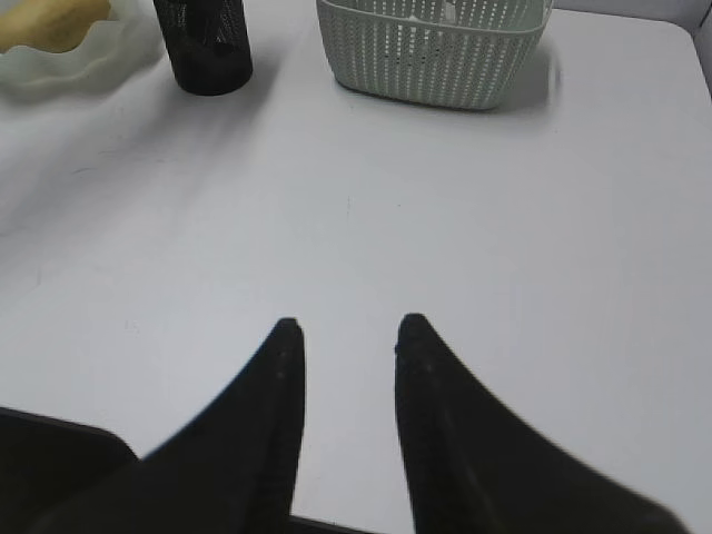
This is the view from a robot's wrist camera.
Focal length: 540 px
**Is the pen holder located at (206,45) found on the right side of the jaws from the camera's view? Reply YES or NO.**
NO.

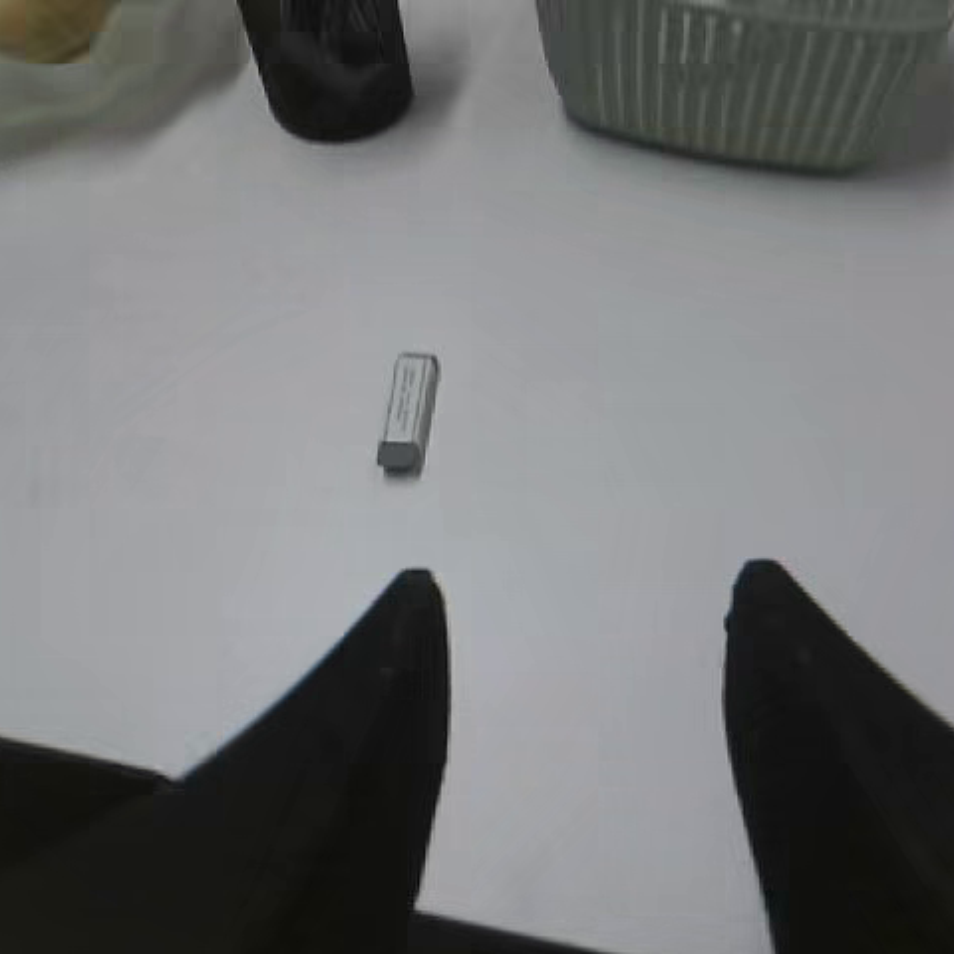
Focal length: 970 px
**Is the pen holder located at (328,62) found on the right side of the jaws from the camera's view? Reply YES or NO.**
NO.

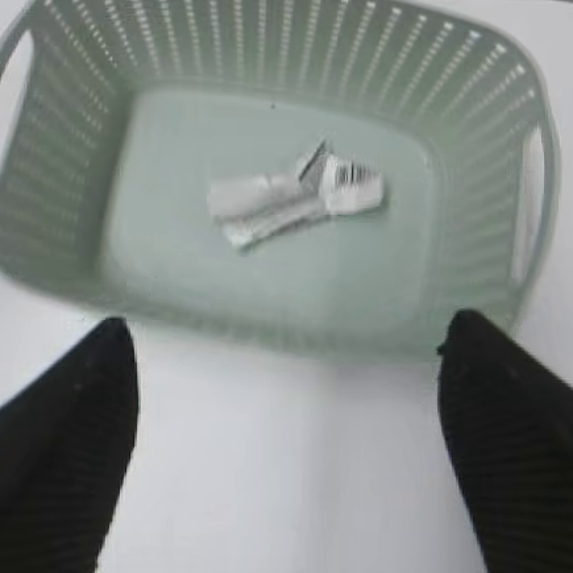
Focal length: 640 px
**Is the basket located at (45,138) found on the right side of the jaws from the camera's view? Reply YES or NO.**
NO.

